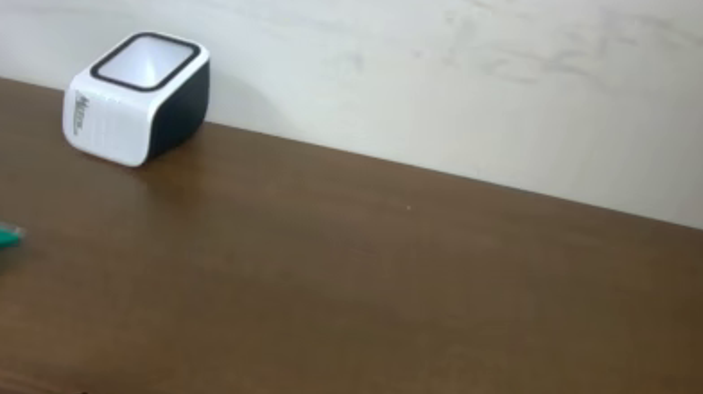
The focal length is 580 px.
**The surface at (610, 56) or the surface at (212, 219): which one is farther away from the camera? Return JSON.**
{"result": "surface at (610, 56)"}

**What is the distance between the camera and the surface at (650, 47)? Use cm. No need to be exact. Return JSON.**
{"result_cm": 55}

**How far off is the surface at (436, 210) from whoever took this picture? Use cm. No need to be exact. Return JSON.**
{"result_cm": 55}

